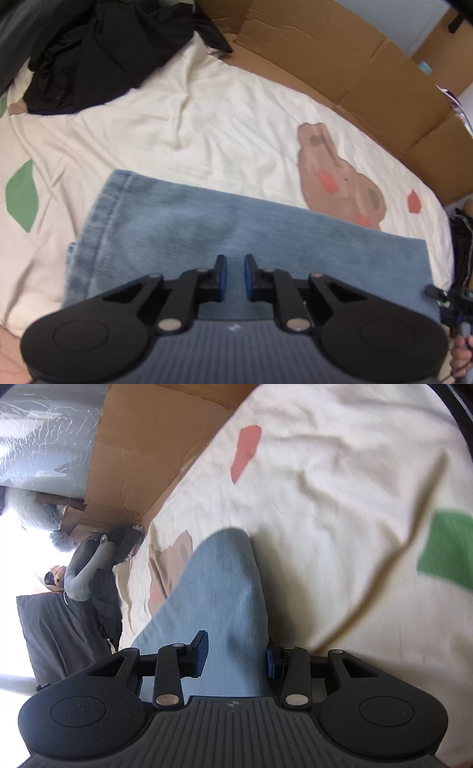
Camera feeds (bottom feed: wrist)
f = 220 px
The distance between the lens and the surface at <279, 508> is 170 mm.
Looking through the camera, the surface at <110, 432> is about 314 mm away.
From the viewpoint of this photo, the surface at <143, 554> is 505 mm away.
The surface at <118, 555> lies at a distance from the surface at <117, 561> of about 25 mm.
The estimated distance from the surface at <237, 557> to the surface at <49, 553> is 945 mm.
